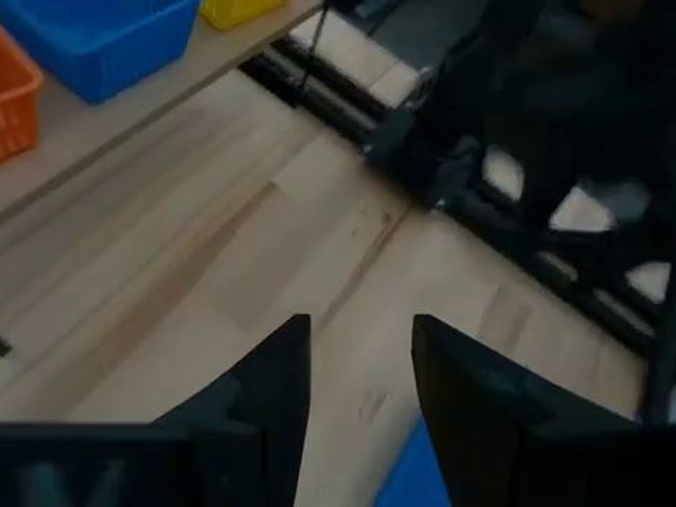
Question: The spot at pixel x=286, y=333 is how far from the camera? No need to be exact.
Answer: 9 cm.

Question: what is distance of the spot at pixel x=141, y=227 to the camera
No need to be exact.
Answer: 44 cm.

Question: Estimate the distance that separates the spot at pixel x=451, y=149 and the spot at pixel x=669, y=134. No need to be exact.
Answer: 32 cm.

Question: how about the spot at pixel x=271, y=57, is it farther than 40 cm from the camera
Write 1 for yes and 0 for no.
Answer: 1

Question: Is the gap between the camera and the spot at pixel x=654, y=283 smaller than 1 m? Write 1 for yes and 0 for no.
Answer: 1

